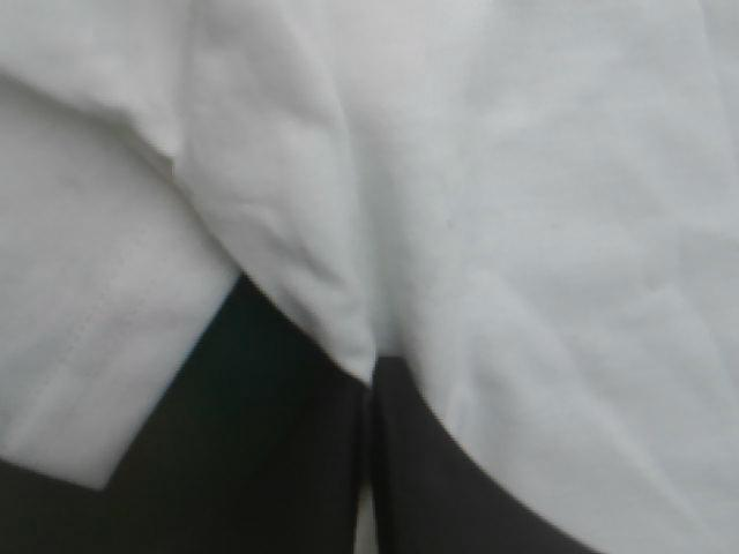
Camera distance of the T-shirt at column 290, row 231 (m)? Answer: Around 0.105 metres.
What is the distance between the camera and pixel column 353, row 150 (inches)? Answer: It's about 4.3 inches away.
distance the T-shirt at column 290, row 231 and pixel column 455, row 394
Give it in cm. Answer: That's roughly 4.9 centimetres.
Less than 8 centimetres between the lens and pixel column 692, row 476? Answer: No
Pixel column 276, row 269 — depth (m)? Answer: Estimated at 0.108 metres.
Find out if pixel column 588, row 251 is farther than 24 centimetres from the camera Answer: No
